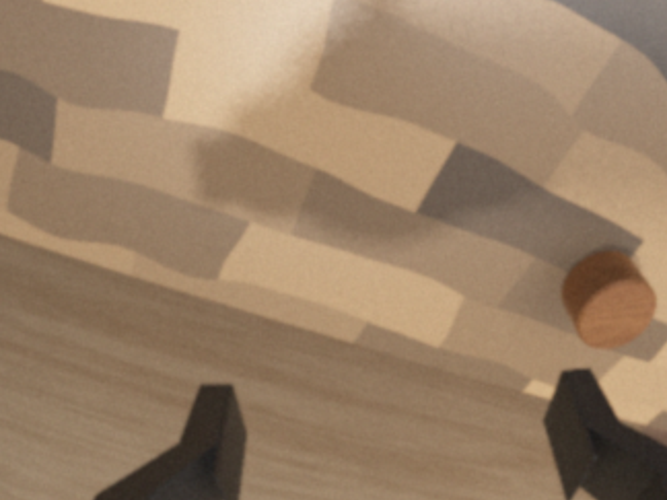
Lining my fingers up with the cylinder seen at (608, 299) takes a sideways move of 3.8in right.
